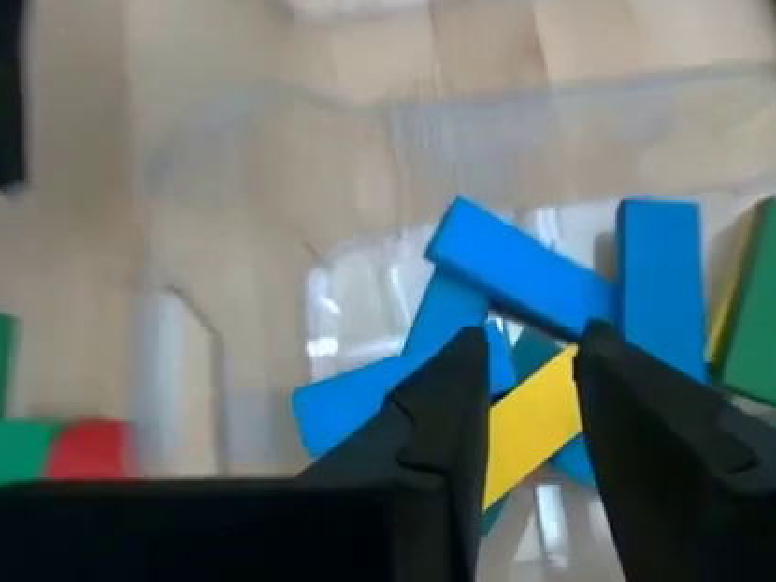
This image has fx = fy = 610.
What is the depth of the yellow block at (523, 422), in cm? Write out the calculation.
Real size ~ 2.5 cm
Opposite edges: (503, 398), (551, 455)
Apparent size = sqrt((551 - 503)**2 + (455 - 398)**2) = 75 px
Distance = focal length * real size / apparent size = 610 * 2.5 / 75 = 20.3 cm
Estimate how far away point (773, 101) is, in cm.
27.8
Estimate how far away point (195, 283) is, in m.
0.253
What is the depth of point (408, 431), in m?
0.067
